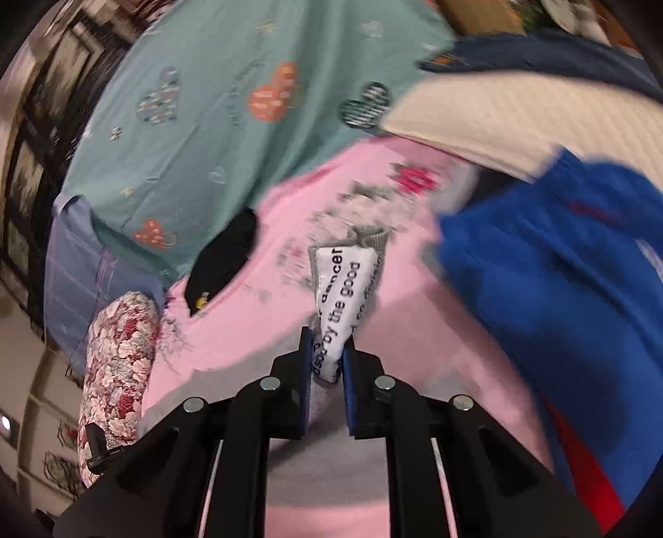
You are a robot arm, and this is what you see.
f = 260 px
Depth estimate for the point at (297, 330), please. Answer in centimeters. 37.6 centimeters
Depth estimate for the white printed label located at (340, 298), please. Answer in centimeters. 11.3 centimeters
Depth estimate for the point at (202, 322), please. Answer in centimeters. 57.8 centimeters
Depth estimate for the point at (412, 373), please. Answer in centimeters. 23.4 centimeters
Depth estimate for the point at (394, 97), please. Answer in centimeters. 52.2 centimeters
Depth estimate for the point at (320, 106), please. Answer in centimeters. 53.6 centimeters
